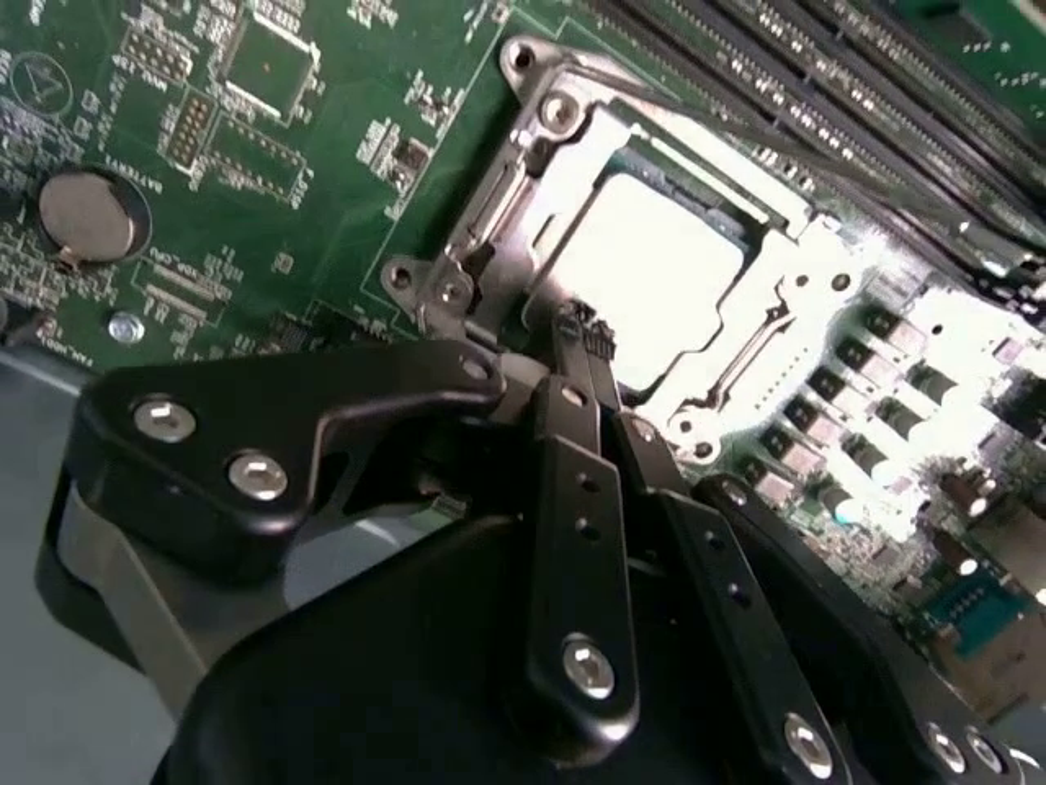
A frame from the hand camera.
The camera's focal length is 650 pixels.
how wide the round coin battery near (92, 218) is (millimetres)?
Around 24mm, I'd say.
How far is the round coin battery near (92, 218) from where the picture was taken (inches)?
Its depth is about 5.6in.
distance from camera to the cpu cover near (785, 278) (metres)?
Depth: 0.156m.
